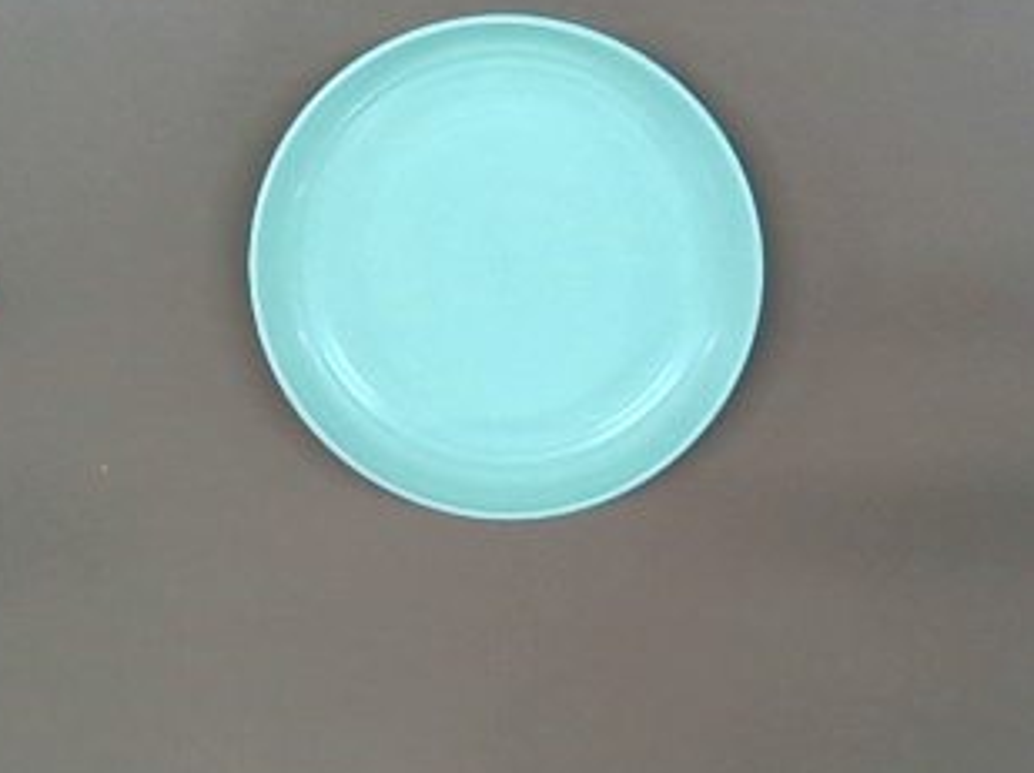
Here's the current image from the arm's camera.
the blue plate at pixel column 506, row 249 measured width:
7.7 inches
range to the blue plate at pixel column 506, row 249:
20.4 inches
